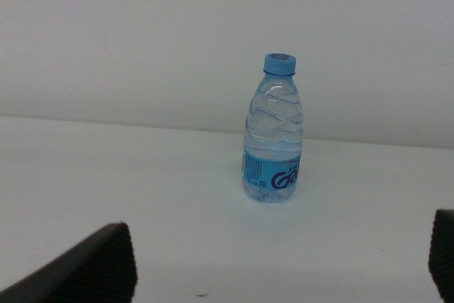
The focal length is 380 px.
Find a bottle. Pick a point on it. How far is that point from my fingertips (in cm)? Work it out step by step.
Where the fingertips would meet: at (286, 256), depth ≈ 11.9 cm
Bottle: at (273, 123), depth ≈ 38.4 cm
Forward = object depth - fingertip depth = 38.4 - 11.9 = 26.5 cm
Right of the fingertips ≈ 0.3 cm
Down from the fingertips ≈ -6.3 cm
Total distance = √(forward² + right² + down²) = √(26.5² + 0.3² + (-6.3)²) = 27.2 cm
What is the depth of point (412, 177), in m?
0.545
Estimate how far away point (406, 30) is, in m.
0.573
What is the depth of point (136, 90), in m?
0.617
